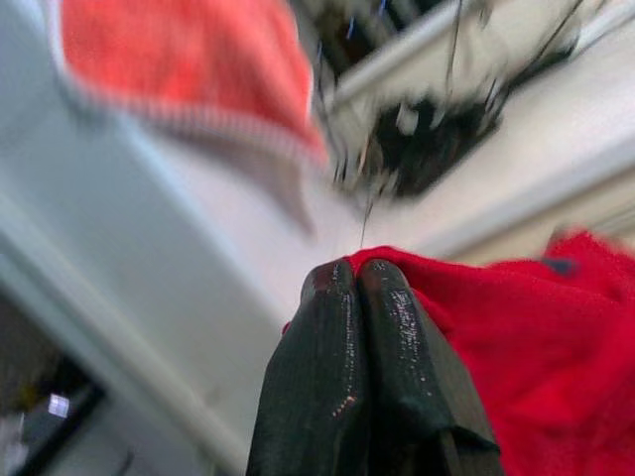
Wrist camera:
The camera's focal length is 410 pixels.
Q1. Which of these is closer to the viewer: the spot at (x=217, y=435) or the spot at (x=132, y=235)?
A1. The spot at (x=132, y=235)

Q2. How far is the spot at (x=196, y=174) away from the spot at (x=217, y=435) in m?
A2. 0.237 metres

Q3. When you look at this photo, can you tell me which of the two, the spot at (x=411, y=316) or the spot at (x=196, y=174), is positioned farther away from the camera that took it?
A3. The spot at (x=196, y=174)

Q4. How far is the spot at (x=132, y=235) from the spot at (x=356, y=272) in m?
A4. 0.266 metres

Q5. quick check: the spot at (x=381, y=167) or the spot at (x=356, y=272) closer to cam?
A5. The spot at (x=356, y=272)

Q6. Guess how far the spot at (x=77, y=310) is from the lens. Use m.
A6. 0.321 metres

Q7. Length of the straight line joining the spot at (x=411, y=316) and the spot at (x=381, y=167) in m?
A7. 0.750 metres

